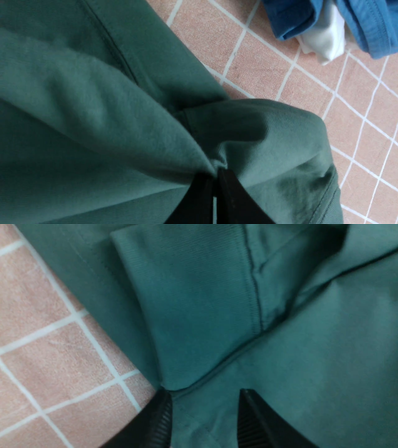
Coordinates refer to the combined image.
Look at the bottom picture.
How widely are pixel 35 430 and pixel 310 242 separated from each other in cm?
17.2

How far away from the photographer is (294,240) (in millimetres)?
131

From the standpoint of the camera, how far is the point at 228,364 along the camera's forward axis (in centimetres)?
14.7

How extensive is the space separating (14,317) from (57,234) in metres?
0.045

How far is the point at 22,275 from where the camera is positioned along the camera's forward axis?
0.414 feet

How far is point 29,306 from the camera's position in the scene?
0.430 feet

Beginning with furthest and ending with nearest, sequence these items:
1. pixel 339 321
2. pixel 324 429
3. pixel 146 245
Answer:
pixel 324 429 > pixel 339 321 > pixel 146 245

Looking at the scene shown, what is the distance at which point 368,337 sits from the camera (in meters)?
0.147

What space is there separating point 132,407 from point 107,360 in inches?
1.19

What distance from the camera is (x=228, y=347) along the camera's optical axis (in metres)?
0.144

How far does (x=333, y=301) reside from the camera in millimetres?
140

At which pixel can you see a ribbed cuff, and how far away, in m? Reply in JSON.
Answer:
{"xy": [192, 307], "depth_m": 0.135}

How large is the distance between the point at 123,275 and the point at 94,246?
0.056ft

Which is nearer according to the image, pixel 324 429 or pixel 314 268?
pixel 314 268

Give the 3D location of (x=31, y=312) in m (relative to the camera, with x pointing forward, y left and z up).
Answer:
(0.132, 0.079, 0.013)

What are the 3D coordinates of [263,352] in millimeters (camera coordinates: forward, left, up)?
(145, -33, -7)

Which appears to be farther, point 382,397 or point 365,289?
point 382,397

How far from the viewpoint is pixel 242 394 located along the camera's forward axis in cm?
11.0
